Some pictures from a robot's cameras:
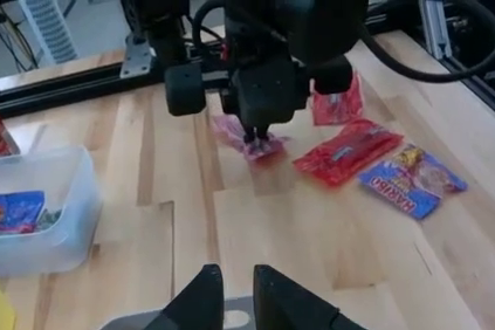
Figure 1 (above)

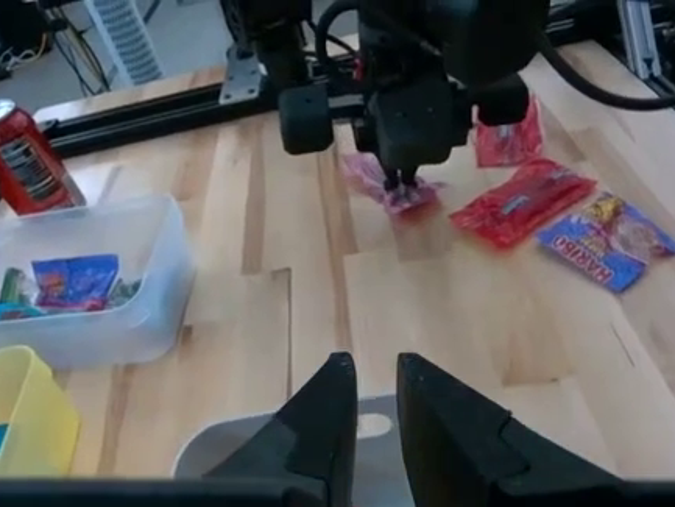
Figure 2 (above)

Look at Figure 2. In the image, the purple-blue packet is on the right.
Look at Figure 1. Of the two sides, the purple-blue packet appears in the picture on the right.
